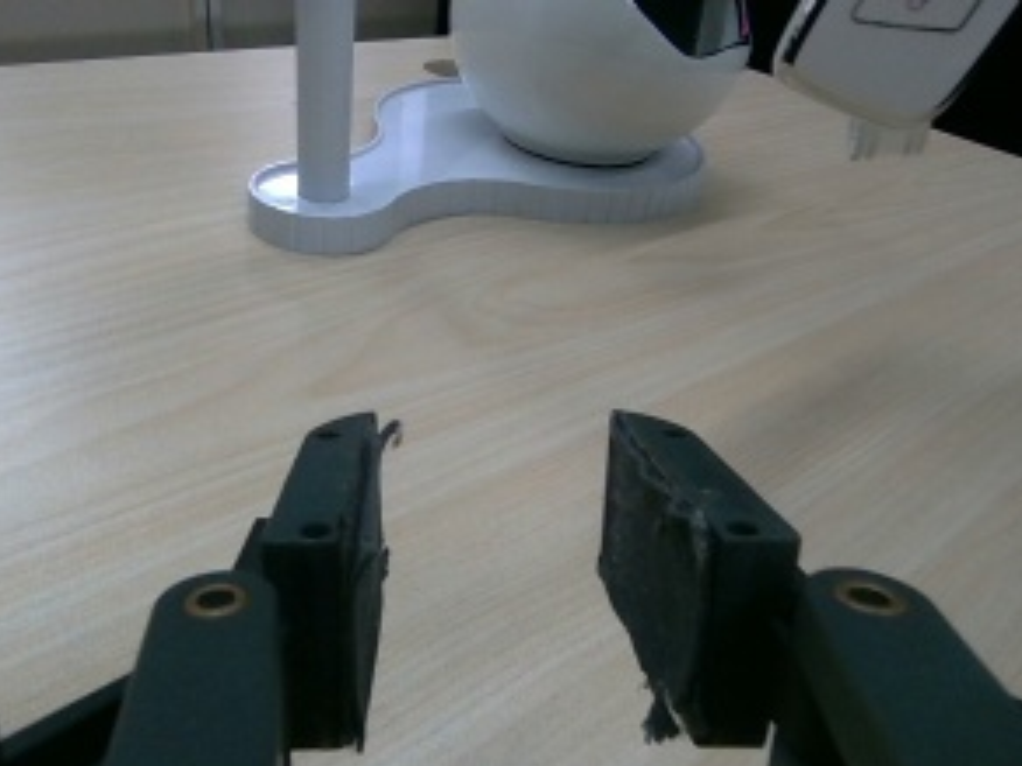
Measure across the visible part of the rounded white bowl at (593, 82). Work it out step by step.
Real size ≈ 11.4 cm
Edge pixels: (467, 83), (733, 83)
Apparent size = 733 - 467 = 266 px
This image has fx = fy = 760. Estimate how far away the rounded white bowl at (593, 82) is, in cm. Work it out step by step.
Distance from the camera = focal length · real size / apparent size = 760 · 11.4 / 266 = 32.6 cm
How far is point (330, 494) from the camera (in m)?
0.083
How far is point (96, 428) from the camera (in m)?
0.196
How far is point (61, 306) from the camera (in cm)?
23.9
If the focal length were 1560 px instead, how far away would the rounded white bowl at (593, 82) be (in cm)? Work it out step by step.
Distance from the camera = focal length · real size / apparent size = 1560 · 11.4 / 266 = 66.9 cm
